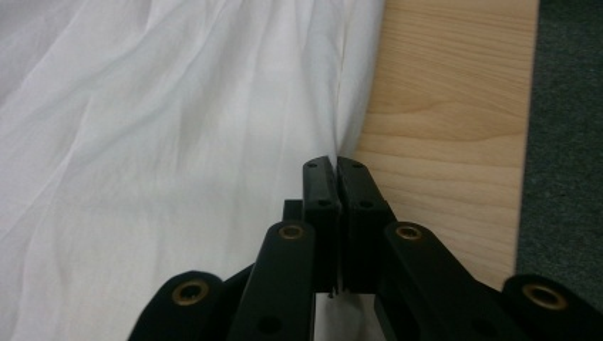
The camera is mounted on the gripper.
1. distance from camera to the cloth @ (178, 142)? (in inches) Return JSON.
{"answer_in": 6.3}
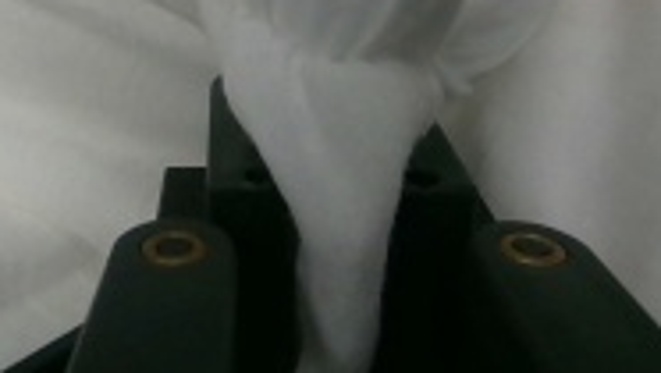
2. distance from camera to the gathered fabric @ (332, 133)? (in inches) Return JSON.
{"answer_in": 3.2}
